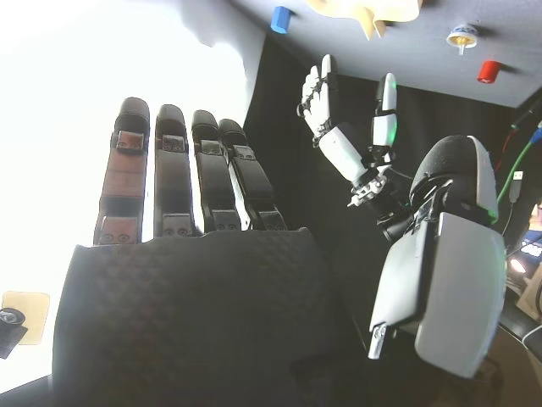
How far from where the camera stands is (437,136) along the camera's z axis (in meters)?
0.708

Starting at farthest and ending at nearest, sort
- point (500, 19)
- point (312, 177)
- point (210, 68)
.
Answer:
point (312, 177), point (210, 68), point (500, 19)

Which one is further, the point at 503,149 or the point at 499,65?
the point at 503,149

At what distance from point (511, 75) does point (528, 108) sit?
0.165 metres

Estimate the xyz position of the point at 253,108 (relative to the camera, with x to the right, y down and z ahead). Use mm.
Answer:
(-47, -276, 672)

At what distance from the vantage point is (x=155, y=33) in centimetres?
43.8

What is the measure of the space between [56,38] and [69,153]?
0.519 ft

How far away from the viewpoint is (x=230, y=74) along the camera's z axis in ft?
1.920

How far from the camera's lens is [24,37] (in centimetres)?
31.9

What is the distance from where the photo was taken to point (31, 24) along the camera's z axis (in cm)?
31.9

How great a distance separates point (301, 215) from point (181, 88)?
0.507 m

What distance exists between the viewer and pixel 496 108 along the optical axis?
642 millimetres

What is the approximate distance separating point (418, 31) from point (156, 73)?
0.454m

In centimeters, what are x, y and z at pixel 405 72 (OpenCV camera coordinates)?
(31.0, -34.0, 61.2)

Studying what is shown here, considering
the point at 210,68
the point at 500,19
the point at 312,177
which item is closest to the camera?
the point at 500,19

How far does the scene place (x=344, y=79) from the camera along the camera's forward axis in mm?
750

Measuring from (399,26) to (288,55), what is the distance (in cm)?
33.2

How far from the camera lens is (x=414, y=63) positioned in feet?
1.804

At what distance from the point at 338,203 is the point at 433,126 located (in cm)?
32.7

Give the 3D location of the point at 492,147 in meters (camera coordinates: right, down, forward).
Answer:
(0.568, -0.184, 0.667)

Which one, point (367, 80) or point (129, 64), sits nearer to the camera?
point (129, 64)

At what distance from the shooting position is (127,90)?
0.438 meters
